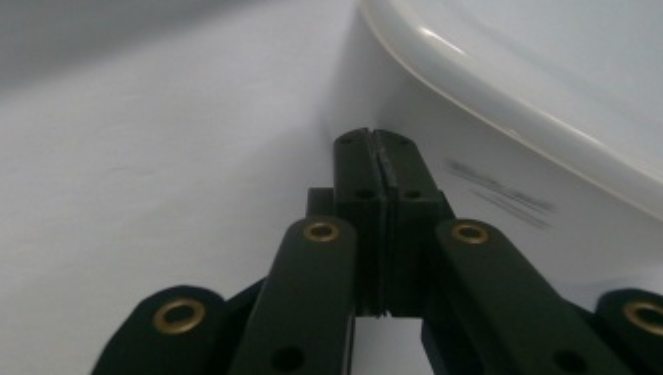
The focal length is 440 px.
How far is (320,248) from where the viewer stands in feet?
0.230

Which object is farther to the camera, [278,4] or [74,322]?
[278,4]

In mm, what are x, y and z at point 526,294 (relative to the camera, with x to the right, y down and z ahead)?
(28, 15, 61)

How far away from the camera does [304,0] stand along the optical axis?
0.158 metres

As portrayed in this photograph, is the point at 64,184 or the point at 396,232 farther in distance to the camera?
the point at 64,184

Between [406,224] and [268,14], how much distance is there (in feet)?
0.342

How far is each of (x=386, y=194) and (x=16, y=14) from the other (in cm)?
12.4

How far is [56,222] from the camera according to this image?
108 mm

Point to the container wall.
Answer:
[478, 178]

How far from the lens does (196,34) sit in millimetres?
141

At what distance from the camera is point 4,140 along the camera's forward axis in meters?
0.113

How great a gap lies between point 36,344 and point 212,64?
0.289 ft

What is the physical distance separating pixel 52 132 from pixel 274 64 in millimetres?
67

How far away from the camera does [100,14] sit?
135 mm

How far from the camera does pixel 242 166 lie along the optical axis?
126 mm

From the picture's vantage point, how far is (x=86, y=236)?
0.108 meters

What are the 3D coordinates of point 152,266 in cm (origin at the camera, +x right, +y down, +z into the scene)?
(-4.4, 2.0, 10.9)

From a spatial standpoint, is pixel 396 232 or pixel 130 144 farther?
pixel 130 144
